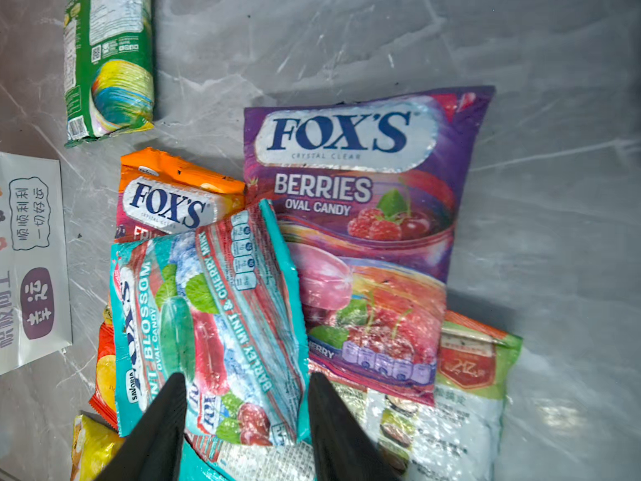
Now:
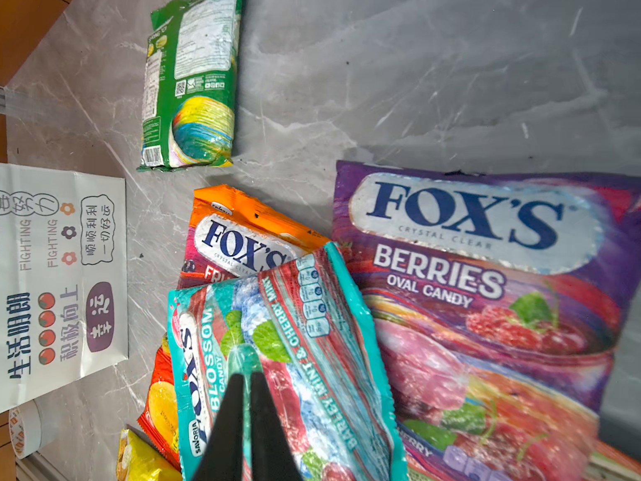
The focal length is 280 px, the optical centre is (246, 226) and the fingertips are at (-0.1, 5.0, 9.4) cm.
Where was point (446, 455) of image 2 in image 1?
[343, 352]
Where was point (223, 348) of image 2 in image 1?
[157, 300]
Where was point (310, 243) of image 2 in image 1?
[227, 190]
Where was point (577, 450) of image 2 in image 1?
[433, 317]
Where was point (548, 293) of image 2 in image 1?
[401, 188]
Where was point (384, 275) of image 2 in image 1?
[283, 201]
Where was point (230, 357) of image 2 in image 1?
[163, 309]
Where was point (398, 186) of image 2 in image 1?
[291, 120]
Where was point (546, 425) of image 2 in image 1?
[410, 302]
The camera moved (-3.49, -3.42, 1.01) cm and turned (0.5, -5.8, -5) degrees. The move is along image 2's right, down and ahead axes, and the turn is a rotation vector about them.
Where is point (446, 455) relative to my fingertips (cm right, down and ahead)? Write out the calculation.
Same point in image 1: (343, 352)
Lens distortion: small
Without the rotation = (343, 352) rotated by (-0.5, 5.8, 5) degrees = (364, 370)
Shift in y = 370 − 455 = -85 px
Pixels from centre = 370 − 226 = 144 px
Depth = (focal length × move down − pixels from centre × move ahead) ÷ shift = (280 × (-3.42) − 144 × 1.01) ÷ (-85) = (-957.6 − 145.44) ÷ (-85) = -1103.04 ÷ (-85) = 13.0 cm
Right of the camera ≈ 9.3 cm
Down from the camera ≈ 10.0 cm
From the fingertips = (right, down, depth) − fingertips = (9.3, 10.0, 13.0) − (-0.1, 5.0, 9.4) = (9.4, 5.0, 3.6) cm
Between the fingers? no
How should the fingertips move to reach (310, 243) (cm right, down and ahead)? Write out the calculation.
Same point in image 1: (227, 190)
Lens distortion: small
Without the rotation = (227, 190) rotated by (-0.5, 5.8, 5) degrees = (258, 192)
Shift in x = 258 − 310 = -52 px
Pixels from centre = 258 − 246 = 12 px
Depth = (focal length × move right − pixels from centre × move ahead) ÷ shift = (280 × (-3.49) − 12 × 1.01) ÷ (-52) = (-977.2 − 12.12) ÷ (-52) = -989.32 ÷ (-52) = 19.0 cm
Right of the camera = (x − centre x) × depth ÷ focal length = (310 − 246) × 19.0 ÷ 280 = 4.3 cm
Down from the camera = (y − centre y) × depth ÷ focal length = (243 − 226) × 19.0 ÷ 280 = 1.2 cm
From the fingertips = (right, down, depth) − fingertips = (4.3, 1.2, 19.0) − (-0.1, 5.0, 9.4) = (4.4, -3.8, 9.6) cm
Between the fingers? no
